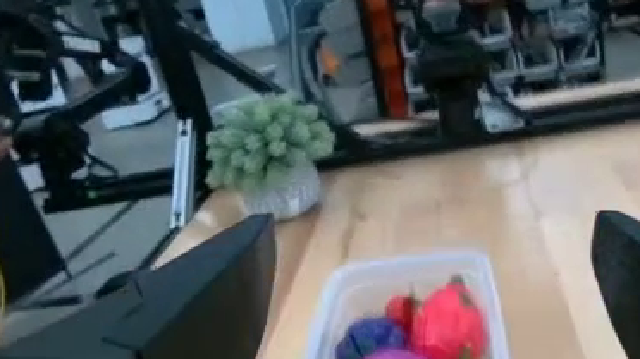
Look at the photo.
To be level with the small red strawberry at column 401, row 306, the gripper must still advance 24.5 centimetres.
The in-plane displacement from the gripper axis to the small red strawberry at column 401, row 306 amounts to 0.5 centimetres right and 20.4 centimetres down.
